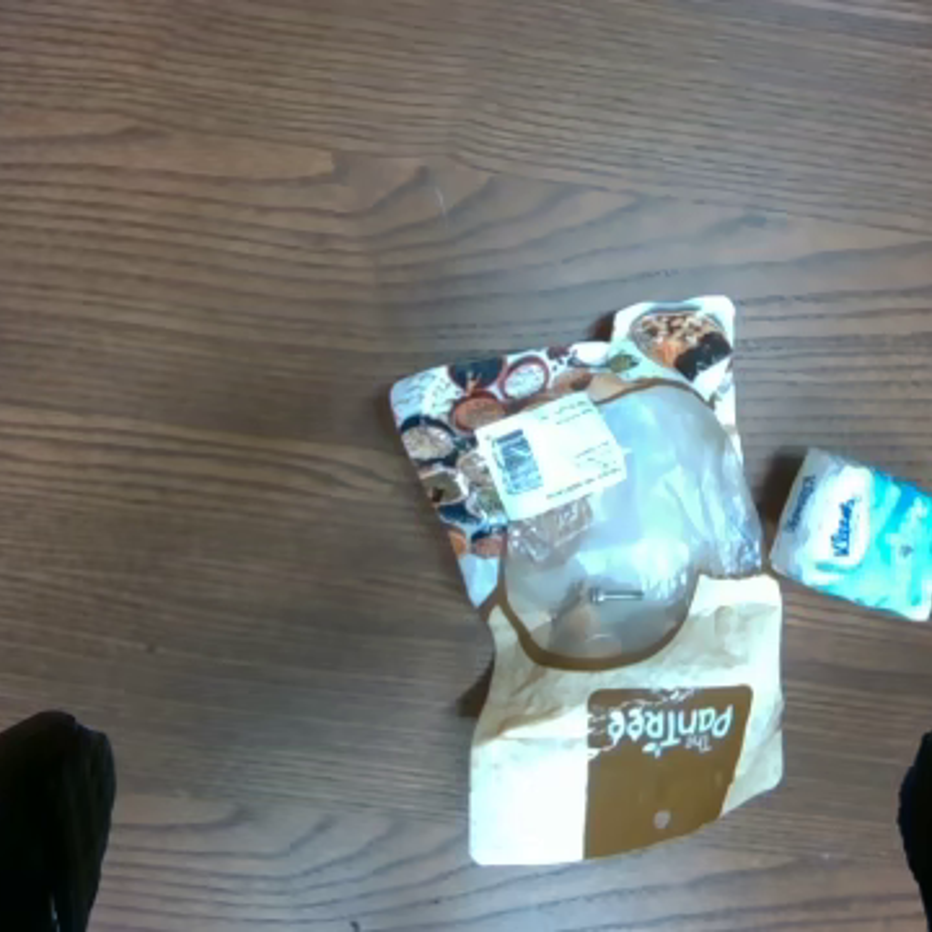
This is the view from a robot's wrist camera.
**Question:** Relative to the fingertips, is the small teal packet at (863, 544) or the white label at (552, 451) nearer?
**Answer:** The white label.

